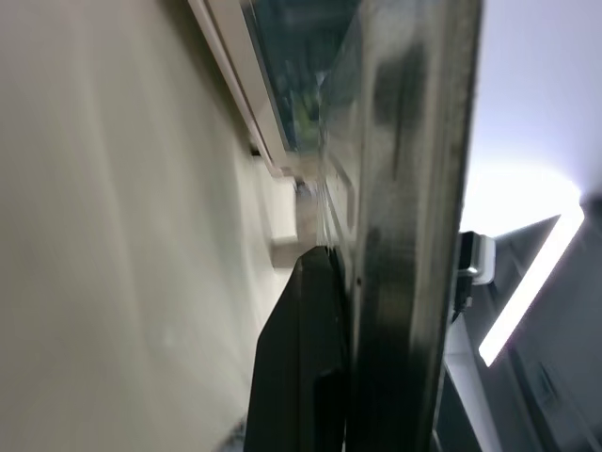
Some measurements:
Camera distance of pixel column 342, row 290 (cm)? 7 centimetres.
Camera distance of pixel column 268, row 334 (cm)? 7 centimetres.
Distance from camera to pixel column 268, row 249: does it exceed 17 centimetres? Yes.
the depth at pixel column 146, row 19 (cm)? 18 centimetres.
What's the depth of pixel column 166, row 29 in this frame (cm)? 19 centimetres.
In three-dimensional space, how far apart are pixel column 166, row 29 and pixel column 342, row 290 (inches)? 7 inches.
